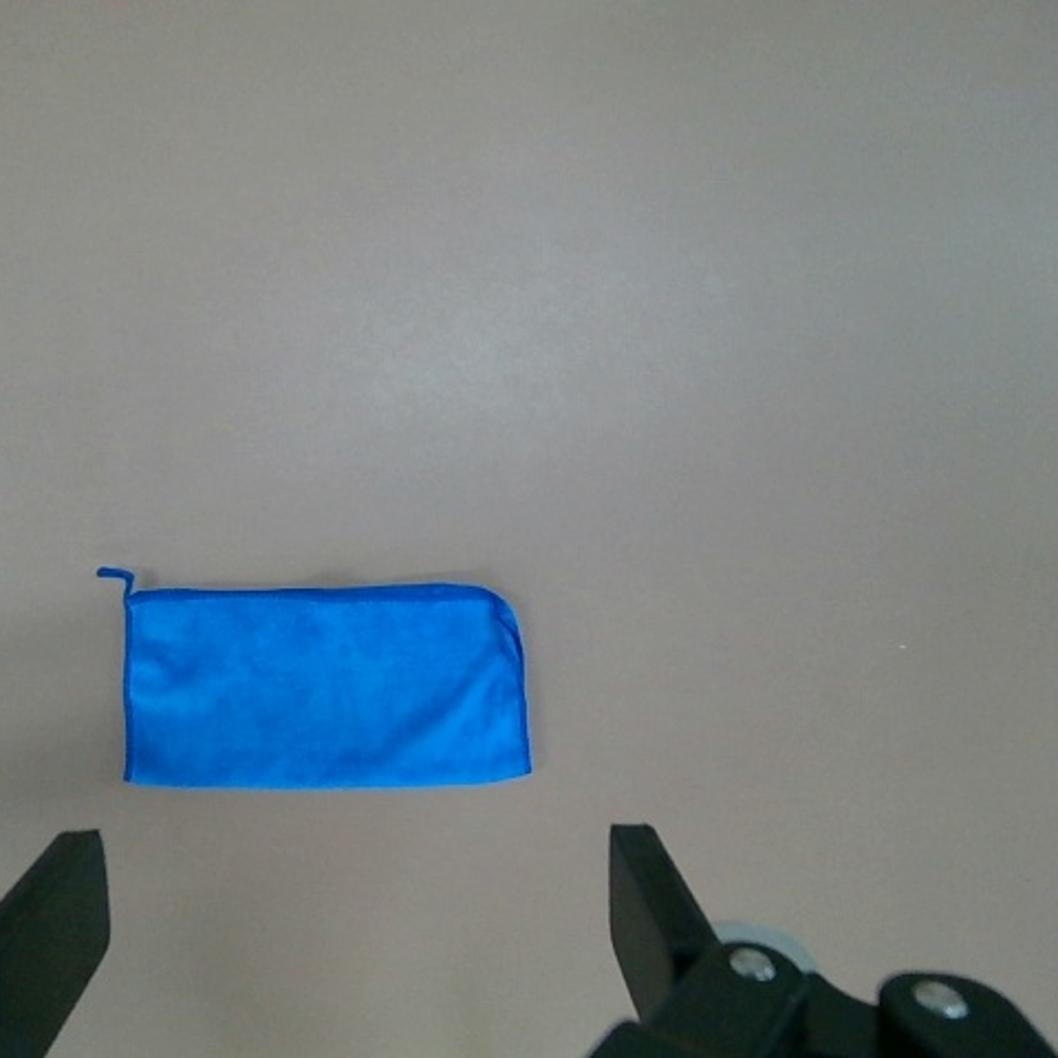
<question>From the image, estimate how long the towel really is. [mm] Digits only.</question>
<answer>298</answer>
<question>teleop here, will the towel fit between the pads at 220 mm open? Write 1 for yes and 0 for no.</question>
<answer>1</answer>
<question>From where this photo was taken, how far away is the towel, in mm? Digits only.</question>
<answer>637</answer>
